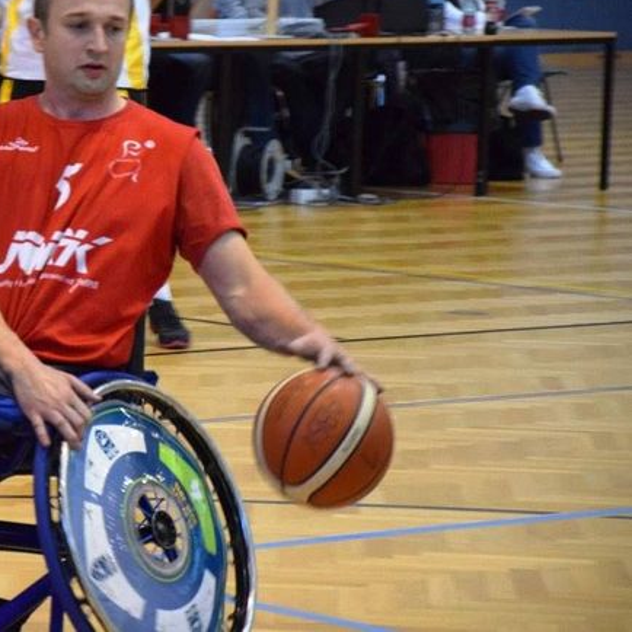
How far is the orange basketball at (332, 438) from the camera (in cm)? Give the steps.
Edges: (252, 438), (394, 438)
Real size ≈ 19.7 cm
Size in the image = 394 - 252 = 142 px
Focal length ≈ 3210 px
Depth = focal length × real size / size in the image = 3210 × 19.7 / 142 = 445.3 cm
